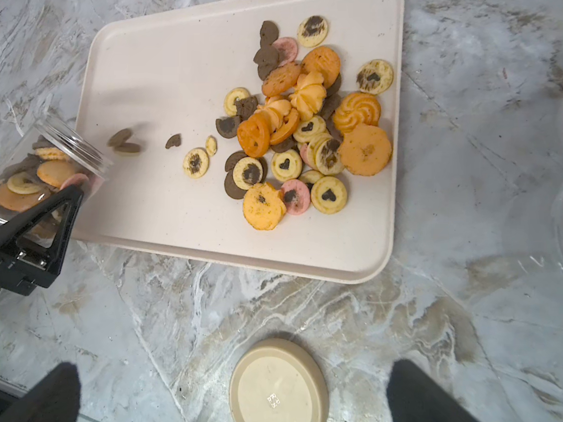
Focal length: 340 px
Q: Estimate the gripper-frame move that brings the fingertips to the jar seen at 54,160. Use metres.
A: 0.168 m left, 0.027 m down and 0.220 m forward
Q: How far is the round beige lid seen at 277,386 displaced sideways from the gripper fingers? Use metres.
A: 0.033 m right
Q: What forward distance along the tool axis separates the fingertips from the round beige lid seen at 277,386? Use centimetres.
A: 11.6 cm
